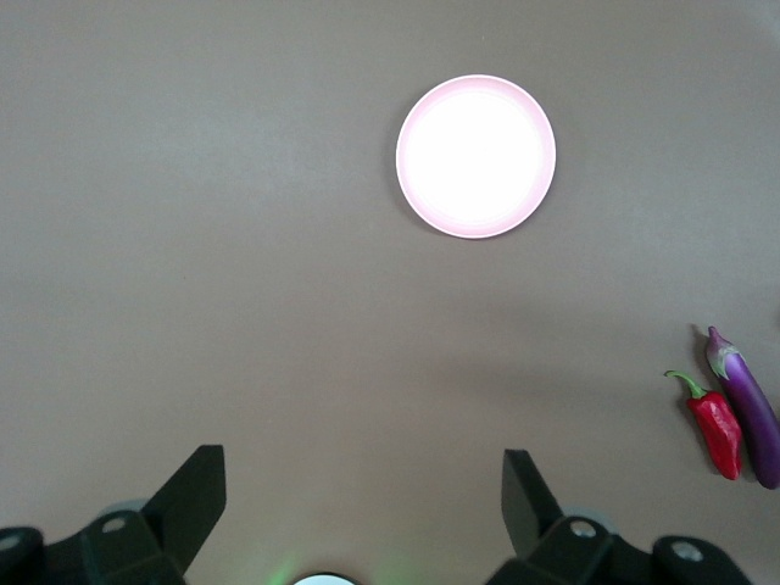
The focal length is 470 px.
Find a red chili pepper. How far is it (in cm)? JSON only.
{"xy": [716, 419], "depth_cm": 61.9}
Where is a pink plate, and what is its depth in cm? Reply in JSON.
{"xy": [475, 152], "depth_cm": 60.0}
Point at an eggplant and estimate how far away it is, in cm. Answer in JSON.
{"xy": [751, 407], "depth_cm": 61.6}
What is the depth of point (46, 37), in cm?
60.0
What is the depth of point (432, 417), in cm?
66.5
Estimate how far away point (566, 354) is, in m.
0.647
